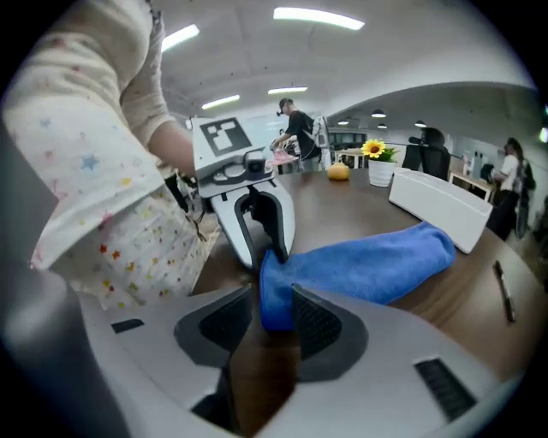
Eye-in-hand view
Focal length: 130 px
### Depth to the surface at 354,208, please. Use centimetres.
Depth: 29 cm.

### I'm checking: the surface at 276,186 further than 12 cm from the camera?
yep

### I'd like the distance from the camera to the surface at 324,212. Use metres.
It's roughly 0.29 m from the lens.

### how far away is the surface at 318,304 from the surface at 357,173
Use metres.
My estimate is 0.77 m.

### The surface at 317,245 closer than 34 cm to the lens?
yep

